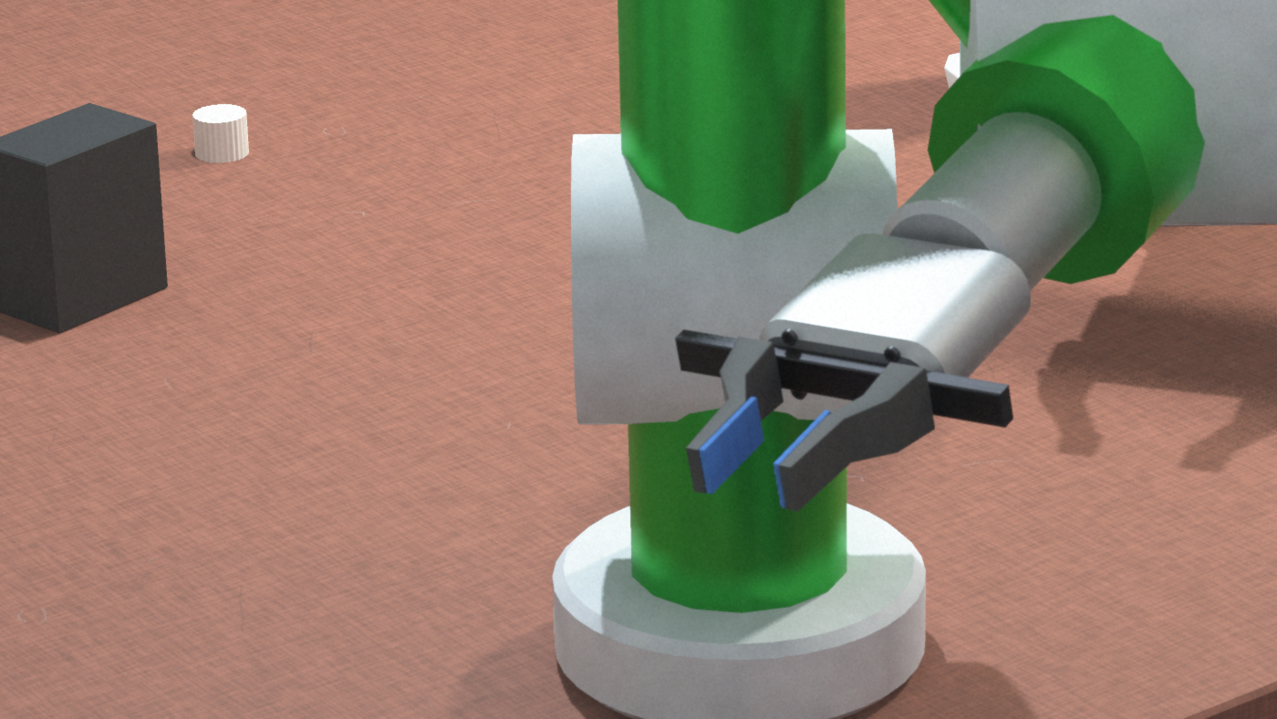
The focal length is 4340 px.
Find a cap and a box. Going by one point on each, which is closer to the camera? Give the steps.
Cap: pixel (221, 133), depth: about 200.4 cm
Box: pixel (79, 217), depth: about 182.1 cm
Compare the depths: 182.1 < 200.4
Closer to the camera: box
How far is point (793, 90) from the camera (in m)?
1.434
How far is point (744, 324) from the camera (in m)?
1.446
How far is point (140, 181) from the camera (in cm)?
184.3
